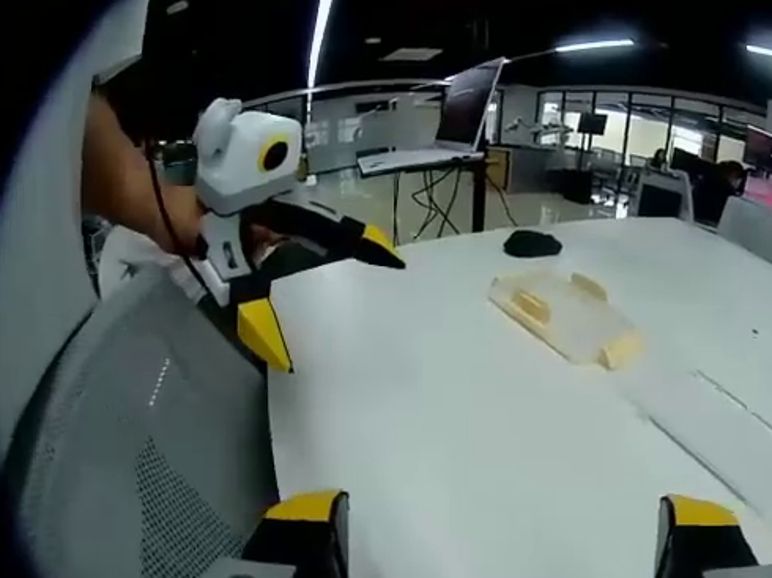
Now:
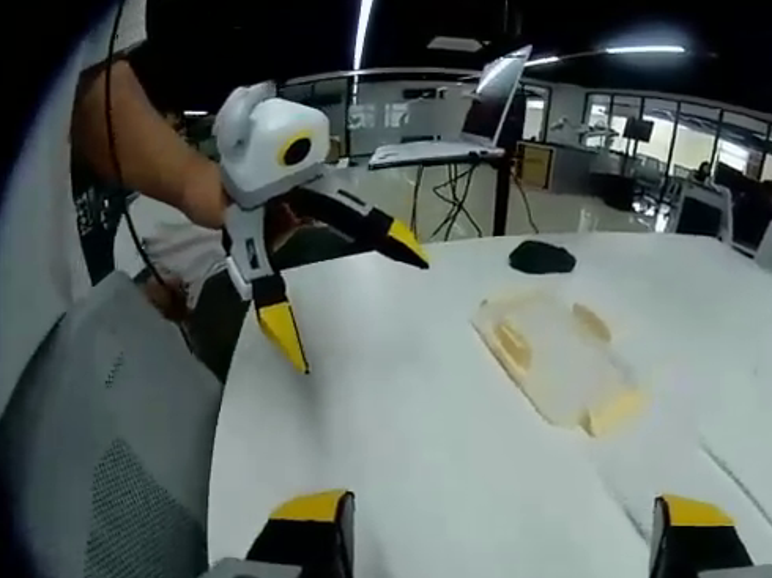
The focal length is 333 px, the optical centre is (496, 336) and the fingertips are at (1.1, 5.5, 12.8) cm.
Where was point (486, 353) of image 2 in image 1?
[505, 318]
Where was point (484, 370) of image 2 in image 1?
[505, 332]
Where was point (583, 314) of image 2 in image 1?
[582, 282]
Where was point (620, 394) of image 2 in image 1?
[625, 339]
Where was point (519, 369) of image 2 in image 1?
[540, 325]
